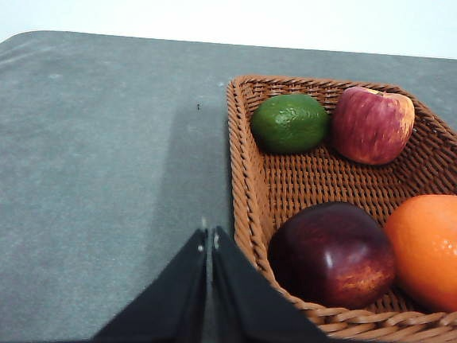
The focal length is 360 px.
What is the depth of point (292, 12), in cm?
69.3
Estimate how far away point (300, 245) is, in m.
0.200
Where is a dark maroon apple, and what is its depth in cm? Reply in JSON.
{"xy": [331, 253], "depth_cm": 19.0}
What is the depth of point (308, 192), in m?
0.315
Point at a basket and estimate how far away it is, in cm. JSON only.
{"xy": [244, 200], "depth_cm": 22.3}
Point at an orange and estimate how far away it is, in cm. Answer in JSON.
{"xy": [427, 250], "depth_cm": 20.3}
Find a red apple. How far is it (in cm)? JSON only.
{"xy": [371, 124], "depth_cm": 32.0}
